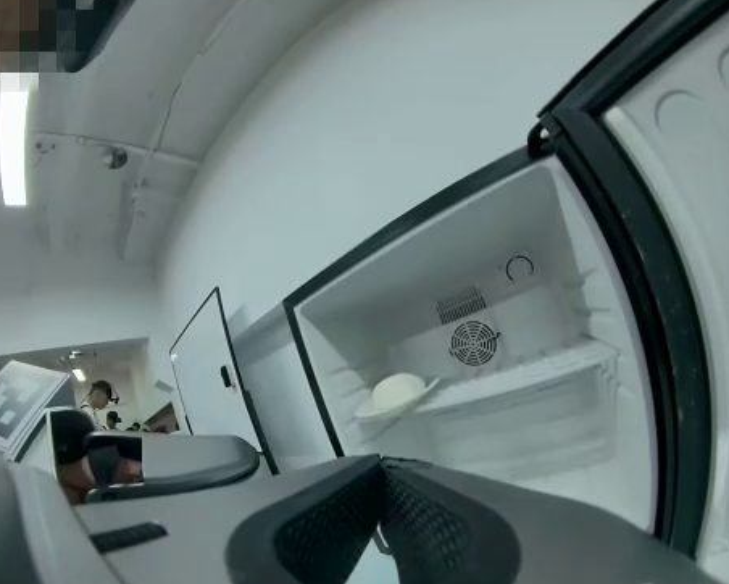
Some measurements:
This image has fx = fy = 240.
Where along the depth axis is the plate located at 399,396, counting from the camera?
That's 32.6 cm.
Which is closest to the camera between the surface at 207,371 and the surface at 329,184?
Going with the surface at 329,184.
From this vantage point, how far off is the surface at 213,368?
It's about 124.0 cm away.
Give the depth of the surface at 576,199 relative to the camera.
It's about 17.1 cm away.
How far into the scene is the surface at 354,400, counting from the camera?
36.3 cm or so.
